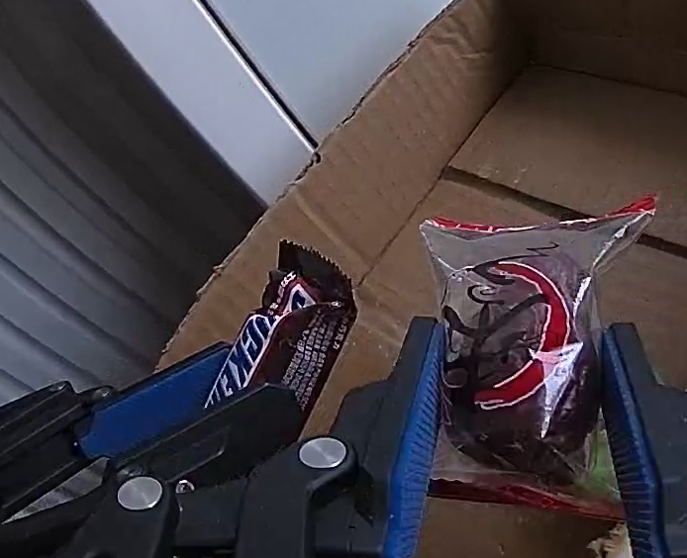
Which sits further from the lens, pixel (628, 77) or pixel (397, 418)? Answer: pixel (628, 77)
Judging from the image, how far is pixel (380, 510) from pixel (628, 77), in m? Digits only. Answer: 0.249
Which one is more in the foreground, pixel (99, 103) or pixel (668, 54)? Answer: pixel (668, 54)
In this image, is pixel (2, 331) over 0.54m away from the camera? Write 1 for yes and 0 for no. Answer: 0
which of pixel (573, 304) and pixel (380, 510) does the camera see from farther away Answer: pixel (573, 304)
